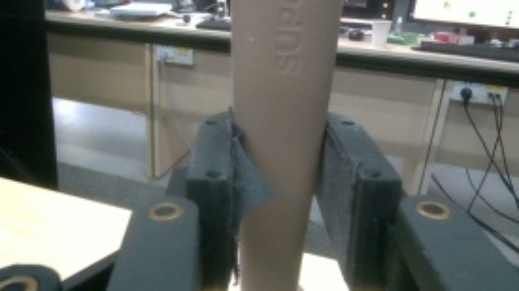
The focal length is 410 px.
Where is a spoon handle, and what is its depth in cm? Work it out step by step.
Location: (284, 80)
Edges: (234, 111), (324, 119)
Apparent size = √((324 - 234)² + (119 - 111)²) = 90 px
Actual size ≈ 2.1 cm
Distance = focal length × actual size / apparent size = 410 × 2.1 / 90 = 9.6 cm
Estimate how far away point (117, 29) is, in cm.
132.9
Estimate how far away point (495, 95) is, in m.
1.356
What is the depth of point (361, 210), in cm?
7.6
